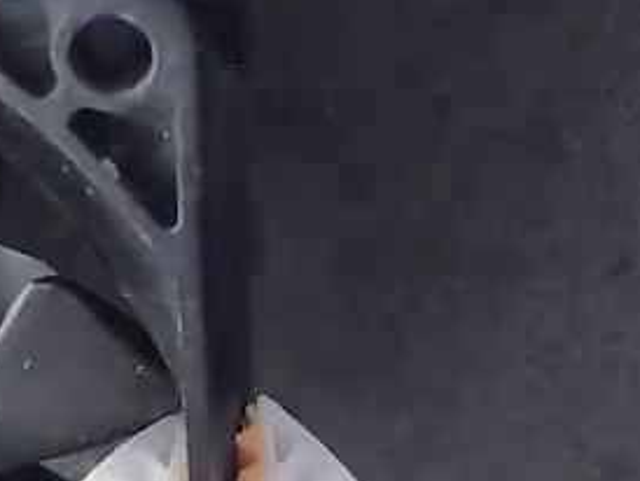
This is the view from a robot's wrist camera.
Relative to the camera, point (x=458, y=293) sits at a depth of 14.5 centimetres.
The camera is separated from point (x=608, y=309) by 14.3 centimetres.
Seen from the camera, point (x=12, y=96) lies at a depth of 9.5 centimetres.
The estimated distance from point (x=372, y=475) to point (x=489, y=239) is 3.8 centimetres.
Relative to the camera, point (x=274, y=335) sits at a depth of 15.1 centimetres.
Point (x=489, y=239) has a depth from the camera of 14.1 centimetres.
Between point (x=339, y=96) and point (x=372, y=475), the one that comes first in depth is point (x=339, y=96).
